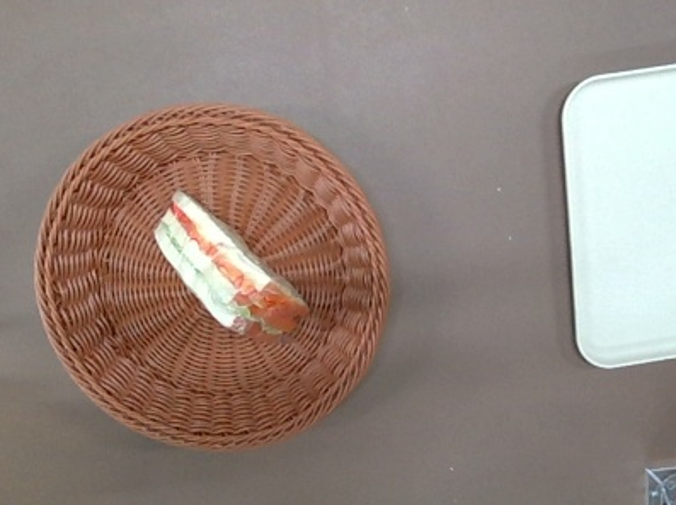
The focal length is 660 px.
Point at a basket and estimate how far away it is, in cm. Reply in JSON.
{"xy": [104, 346], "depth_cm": 59.0}
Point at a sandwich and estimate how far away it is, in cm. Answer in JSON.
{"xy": [225, 264], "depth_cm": 49.5}
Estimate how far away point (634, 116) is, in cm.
57.3
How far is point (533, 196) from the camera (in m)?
0.591
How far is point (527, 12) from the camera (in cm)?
55.2
